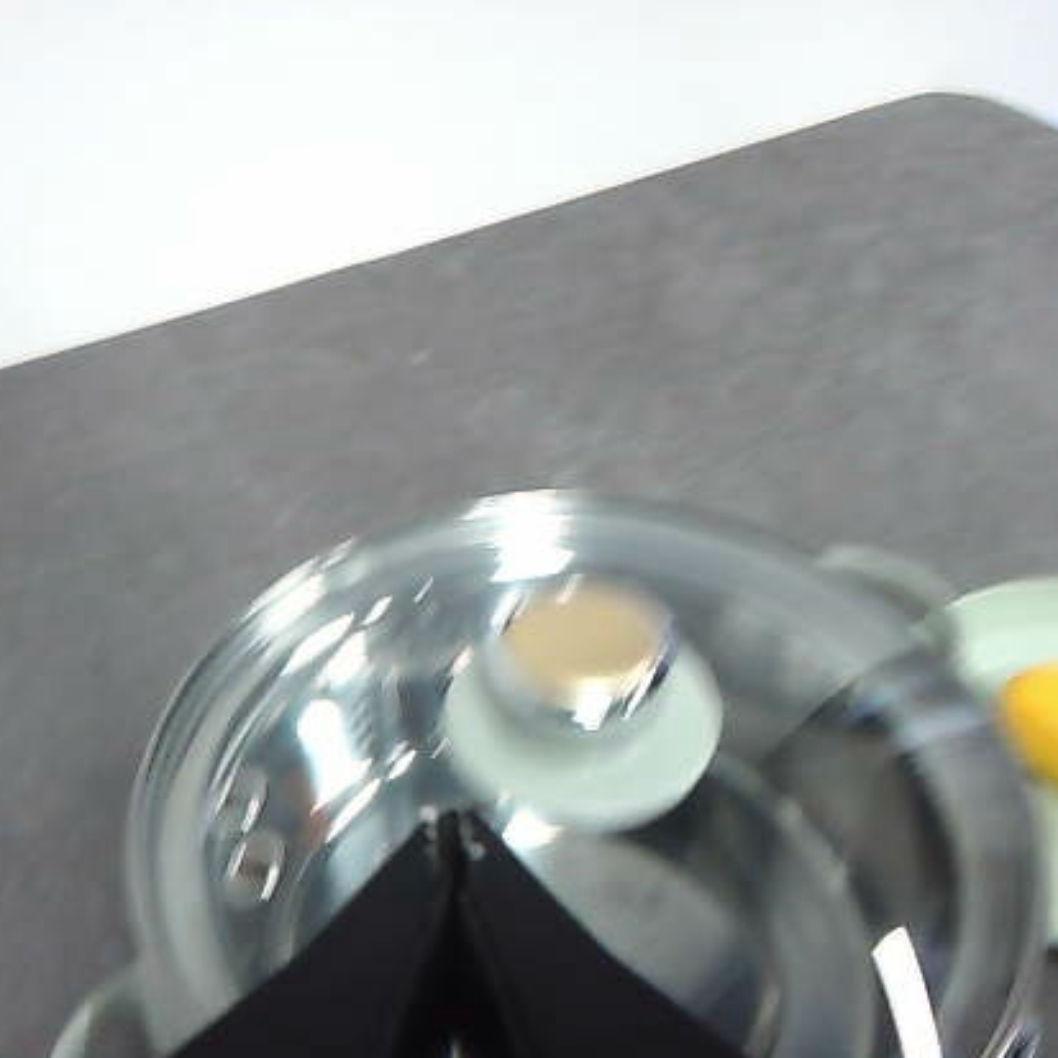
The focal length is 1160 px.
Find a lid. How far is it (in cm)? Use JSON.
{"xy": [498, 677], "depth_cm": 28.3}
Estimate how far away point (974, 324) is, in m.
0.734
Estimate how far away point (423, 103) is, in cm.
78.6
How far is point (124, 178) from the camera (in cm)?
71.6
